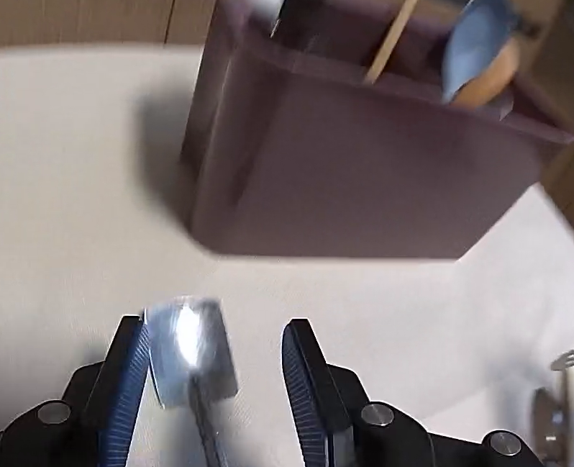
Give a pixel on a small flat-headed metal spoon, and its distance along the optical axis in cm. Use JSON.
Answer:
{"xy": [189, 360], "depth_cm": 16.1}

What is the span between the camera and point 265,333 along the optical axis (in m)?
0.187

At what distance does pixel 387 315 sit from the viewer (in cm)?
21.8

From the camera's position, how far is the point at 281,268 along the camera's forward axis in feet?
0.695

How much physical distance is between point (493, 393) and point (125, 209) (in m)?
0.213

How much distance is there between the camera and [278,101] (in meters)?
0.136

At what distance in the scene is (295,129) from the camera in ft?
0.479

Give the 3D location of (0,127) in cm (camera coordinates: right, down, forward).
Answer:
(-15.3, -5.7, 19.8)

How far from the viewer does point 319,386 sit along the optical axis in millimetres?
88

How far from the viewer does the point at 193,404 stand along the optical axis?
0.509 feet

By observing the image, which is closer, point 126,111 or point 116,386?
point 116,386

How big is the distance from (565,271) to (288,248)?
25.8cm

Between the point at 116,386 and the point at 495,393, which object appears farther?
the point at 495,393

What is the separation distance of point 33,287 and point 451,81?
22.8 cm

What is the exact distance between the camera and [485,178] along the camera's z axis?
198 mm

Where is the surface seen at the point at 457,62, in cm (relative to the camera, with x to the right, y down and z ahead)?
(9.6, -9.1, 21.8)

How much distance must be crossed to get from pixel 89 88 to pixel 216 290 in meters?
0.153

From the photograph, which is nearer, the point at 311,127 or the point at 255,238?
the point at 311,127
